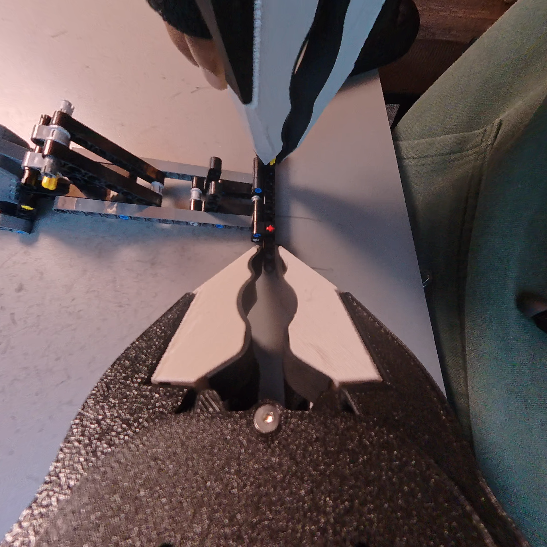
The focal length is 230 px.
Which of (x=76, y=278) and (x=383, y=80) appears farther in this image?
(x=383, y=80)

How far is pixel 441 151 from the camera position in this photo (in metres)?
0.18

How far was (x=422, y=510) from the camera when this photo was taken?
0.04 m

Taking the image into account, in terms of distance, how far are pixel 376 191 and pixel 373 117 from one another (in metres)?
0.07

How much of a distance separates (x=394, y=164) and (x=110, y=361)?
0.24 m

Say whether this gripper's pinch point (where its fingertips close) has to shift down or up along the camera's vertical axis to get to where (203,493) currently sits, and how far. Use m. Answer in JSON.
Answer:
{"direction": "down", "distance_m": 0.054}

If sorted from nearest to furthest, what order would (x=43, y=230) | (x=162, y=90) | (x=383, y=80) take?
(x=43, y=230) → (x=162, y=90) → (x=383, y=80)

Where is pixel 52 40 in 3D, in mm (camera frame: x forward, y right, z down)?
(180, -173, -183)

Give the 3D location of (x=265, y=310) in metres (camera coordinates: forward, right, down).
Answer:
(0.147, -0.005, 0.024)

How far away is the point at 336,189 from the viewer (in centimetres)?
17.4

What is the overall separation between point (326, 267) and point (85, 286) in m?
0.15

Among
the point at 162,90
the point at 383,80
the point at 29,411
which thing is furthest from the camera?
the point at 383,80

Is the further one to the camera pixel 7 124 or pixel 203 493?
pixel 7 124

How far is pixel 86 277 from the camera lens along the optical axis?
0.14m

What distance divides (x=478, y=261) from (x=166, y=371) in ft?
0.60

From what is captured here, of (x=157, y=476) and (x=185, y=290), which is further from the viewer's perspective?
(x=185, y=290)

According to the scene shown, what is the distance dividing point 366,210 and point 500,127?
0.314 ft

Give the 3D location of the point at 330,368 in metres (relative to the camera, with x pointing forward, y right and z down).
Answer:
(0.067, 0.017, 0.028)

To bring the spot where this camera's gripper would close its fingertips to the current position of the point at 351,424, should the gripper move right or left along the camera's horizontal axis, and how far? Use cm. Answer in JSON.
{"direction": "right", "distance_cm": 1.7}

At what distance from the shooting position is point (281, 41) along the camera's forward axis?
74 mm

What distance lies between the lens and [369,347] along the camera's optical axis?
2.91 inches

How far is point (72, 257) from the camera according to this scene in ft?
0.47

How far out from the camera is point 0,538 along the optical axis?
0.11 meters

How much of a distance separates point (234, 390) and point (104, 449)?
0.109ft

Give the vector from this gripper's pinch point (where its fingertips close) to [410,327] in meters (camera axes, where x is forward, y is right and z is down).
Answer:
(0.000, 0.091, 0.051)

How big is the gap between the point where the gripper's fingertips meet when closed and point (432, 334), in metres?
0.12

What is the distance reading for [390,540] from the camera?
3.7 centimetres
